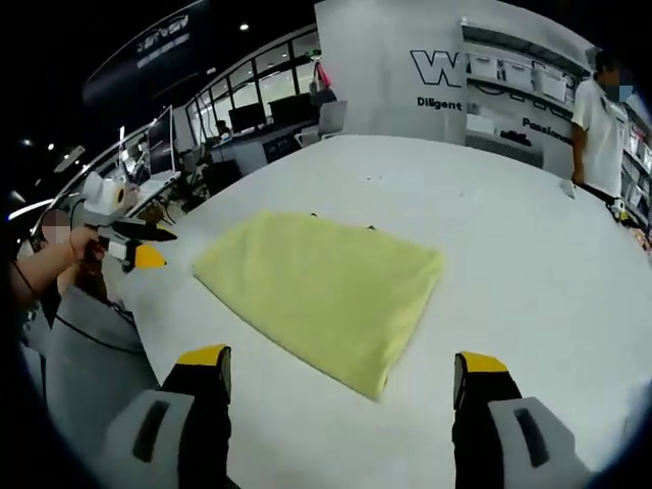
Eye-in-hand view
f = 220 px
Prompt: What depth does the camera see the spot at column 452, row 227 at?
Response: about 327 millimeters

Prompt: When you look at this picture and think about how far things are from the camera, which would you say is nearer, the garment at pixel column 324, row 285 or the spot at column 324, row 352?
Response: the spot at column 324, row 352

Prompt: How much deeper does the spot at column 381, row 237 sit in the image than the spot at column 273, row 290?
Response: about 47 millimeters

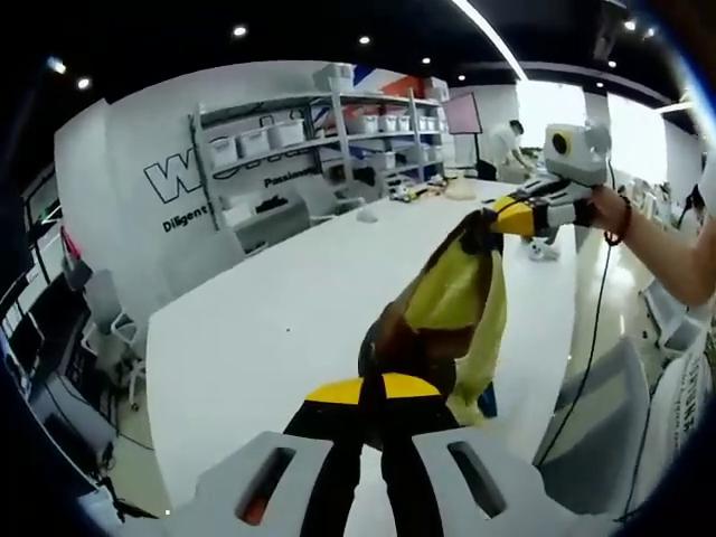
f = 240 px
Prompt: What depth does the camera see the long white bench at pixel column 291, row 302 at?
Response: about 664 millimeters

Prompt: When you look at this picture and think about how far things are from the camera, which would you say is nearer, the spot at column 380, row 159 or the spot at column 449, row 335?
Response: the spot at column 449, row 335

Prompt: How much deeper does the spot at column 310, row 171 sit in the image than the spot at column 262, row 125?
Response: about 641 millimeters

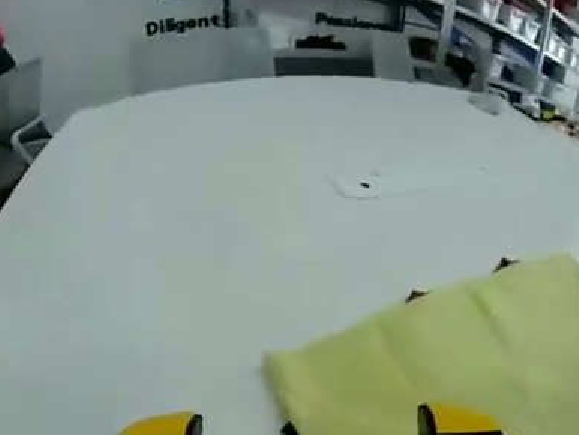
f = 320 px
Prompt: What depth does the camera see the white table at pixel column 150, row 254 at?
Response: about 252 millimeters

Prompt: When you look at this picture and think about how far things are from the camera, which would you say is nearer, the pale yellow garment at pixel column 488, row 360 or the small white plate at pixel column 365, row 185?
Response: the pale yellow garment

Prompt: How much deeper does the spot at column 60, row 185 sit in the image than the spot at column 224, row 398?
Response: about 201 millimeters

